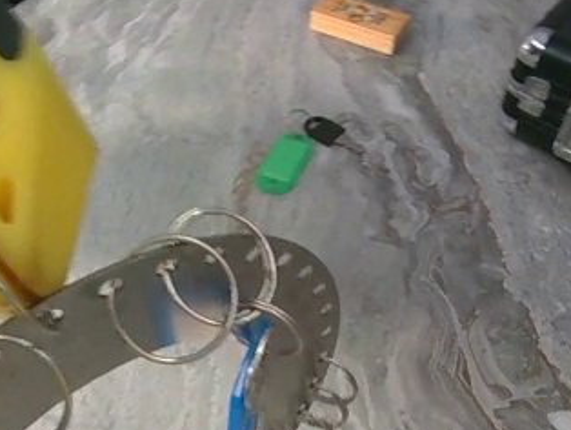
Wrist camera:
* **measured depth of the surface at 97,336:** 12.1 cm
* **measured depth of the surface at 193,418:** 30.1 cm
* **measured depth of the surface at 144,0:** 51.5 cm
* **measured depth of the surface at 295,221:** 37.7 cm
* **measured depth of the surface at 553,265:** 35.7 cm
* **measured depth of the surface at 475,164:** 40.7 cm
